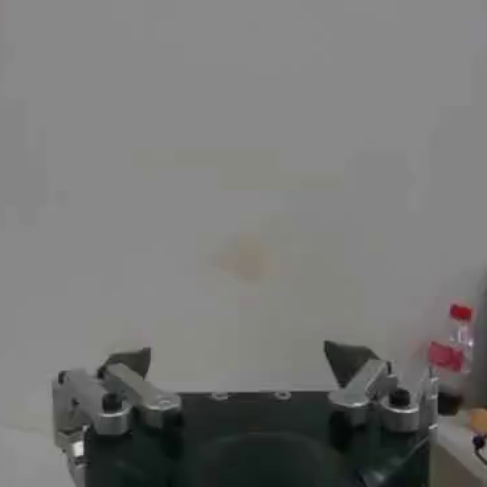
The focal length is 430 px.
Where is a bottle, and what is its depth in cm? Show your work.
Position in the image: (450, 352)
Endpoints: (450, 307), (450, 414)
Apparent size = 414 - 307 = 107 px
Actual size ≈ 16.1 cm
Depth = focal length × actual size / apparent size = 430 × 16.1 / 107 = 64.7 cm
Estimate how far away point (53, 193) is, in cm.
61.2
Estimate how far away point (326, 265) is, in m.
0.670
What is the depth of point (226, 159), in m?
0.640
